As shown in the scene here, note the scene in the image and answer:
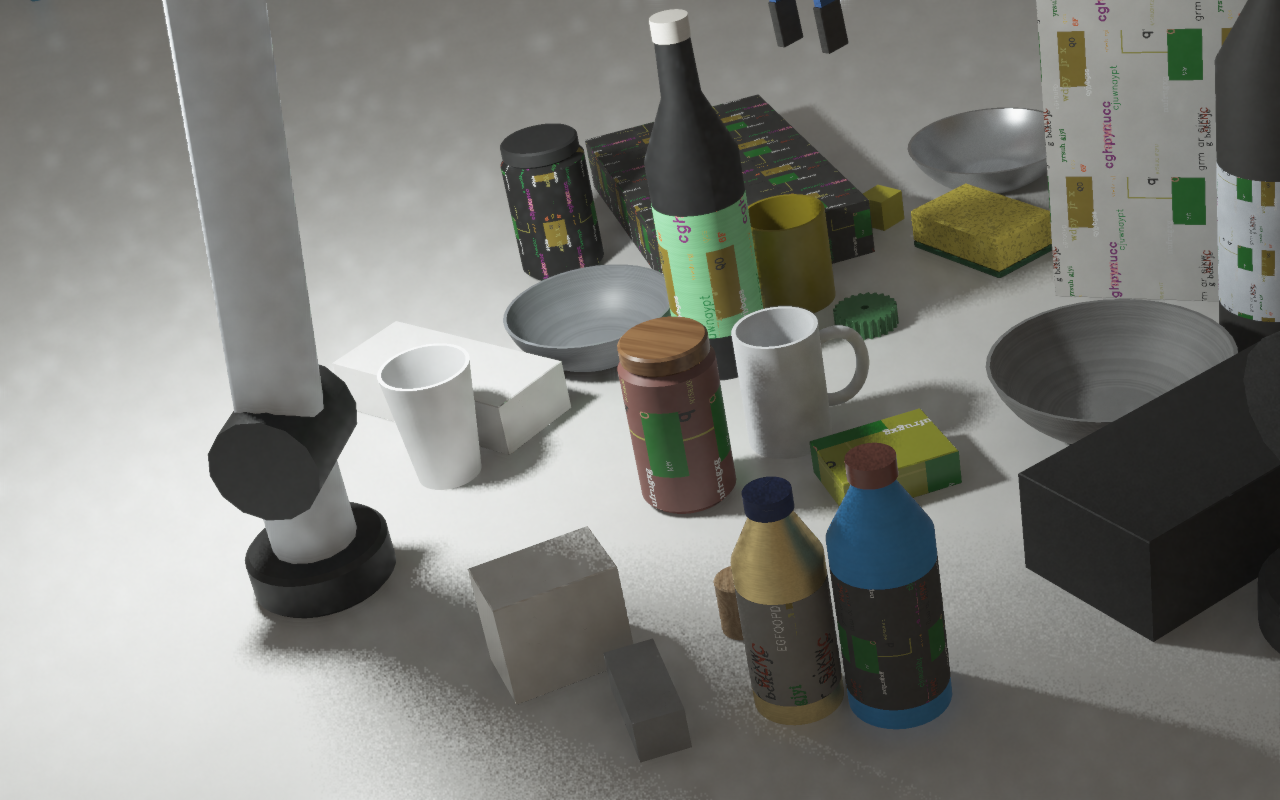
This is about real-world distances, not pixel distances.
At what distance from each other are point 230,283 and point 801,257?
544 millimetres

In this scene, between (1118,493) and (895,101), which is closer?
(1118,493)

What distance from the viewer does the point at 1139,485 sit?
1.208m

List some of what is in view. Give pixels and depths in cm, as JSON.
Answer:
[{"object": "sponge", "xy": [982, 230], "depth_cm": 164.4}, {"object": "block", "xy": [647, 700], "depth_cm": 117.7}]

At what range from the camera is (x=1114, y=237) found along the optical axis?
154.9 cm

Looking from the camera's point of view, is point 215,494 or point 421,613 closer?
point 421,613

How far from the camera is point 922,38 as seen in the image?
217.0cm

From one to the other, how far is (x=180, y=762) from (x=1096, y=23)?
0.864 m

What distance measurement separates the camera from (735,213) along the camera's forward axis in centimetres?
150.7

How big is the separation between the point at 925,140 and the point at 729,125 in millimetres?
197

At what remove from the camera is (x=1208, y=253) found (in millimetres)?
1526

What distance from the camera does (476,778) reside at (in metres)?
1.188

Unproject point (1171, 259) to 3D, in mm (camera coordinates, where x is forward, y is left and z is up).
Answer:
(1540, -430, 114)

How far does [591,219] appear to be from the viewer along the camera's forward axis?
176.7 centimetres

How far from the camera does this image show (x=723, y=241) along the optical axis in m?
1.509

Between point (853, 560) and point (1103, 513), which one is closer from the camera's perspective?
point (853, 560)

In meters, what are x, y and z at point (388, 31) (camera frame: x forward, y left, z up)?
(2.521, 0.333, 0.488)

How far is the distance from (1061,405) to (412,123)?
1016 millimetres
